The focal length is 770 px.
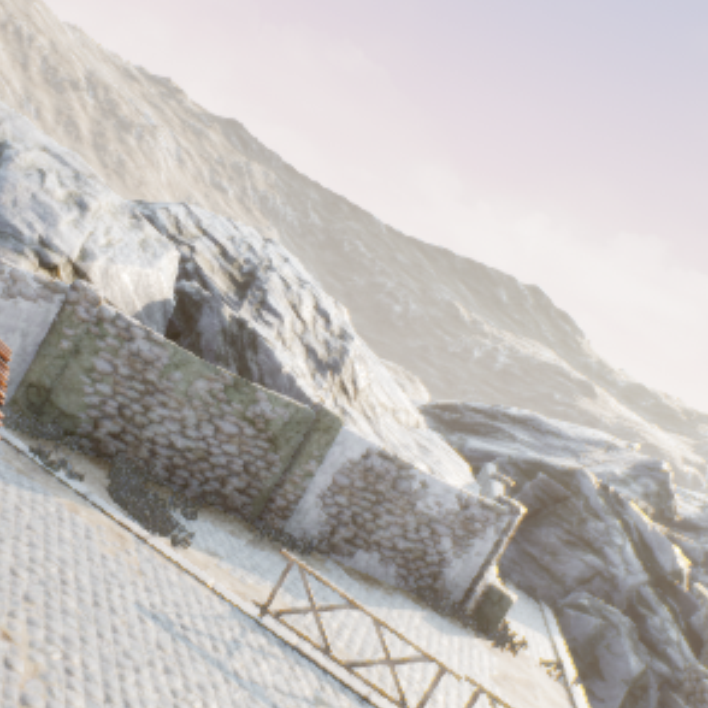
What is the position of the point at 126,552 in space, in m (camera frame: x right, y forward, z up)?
(-3.92, 12.79, -3.36)

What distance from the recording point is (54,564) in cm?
1098

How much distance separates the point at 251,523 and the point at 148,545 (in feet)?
15.7

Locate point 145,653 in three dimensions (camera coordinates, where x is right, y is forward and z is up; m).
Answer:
(-2.87, 10.31, -4.04)

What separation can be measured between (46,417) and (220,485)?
4.26 metres

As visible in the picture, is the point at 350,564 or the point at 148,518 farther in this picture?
the point at 350,564

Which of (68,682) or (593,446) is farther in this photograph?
(593,446)

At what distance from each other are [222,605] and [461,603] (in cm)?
953

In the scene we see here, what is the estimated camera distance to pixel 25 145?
19440 mm

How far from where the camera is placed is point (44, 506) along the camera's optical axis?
1253cm

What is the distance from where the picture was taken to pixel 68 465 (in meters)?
14.2

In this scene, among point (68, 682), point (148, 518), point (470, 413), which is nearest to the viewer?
point (68, 682)

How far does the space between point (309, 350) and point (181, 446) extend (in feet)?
31.9

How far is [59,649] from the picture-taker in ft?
30.2

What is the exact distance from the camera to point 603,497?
31061 millimetres

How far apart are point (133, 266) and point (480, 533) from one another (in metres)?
11.1

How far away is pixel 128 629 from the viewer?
10598 mm

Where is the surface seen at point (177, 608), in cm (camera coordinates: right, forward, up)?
(-286, 1206, -399)

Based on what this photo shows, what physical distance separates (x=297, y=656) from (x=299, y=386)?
841cm

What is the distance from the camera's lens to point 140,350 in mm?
16115

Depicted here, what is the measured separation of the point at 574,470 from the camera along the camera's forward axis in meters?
31.4

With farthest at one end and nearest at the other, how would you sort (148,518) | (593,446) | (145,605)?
(593,446), (148,518), (145,605)

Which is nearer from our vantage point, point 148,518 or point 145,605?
point 145,605
